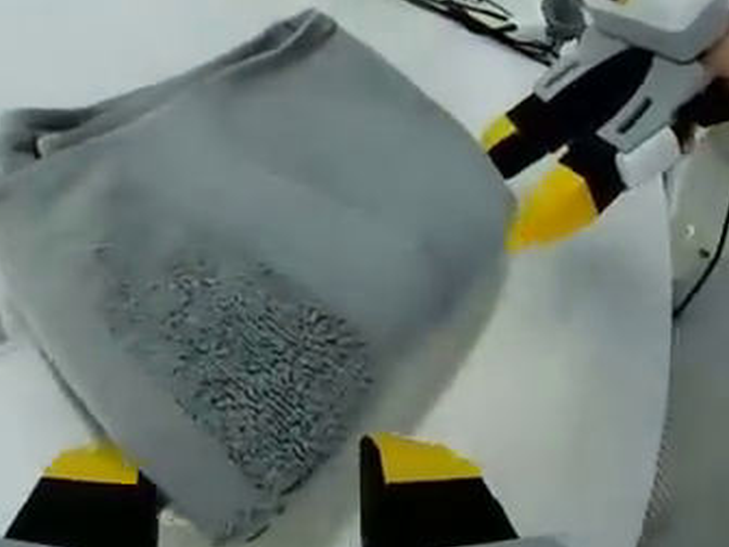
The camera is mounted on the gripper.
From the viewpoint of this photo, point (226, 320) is 10.6cm away.
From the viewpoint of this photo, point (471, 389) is 17.9cm away.
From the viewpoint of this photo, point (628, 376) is 21.3cm away.
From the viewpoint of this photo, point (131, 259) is 10.9cm away.
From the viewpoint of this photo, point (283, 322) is 11.1cm away.
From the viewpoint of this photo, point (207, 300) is 10.8cm away.
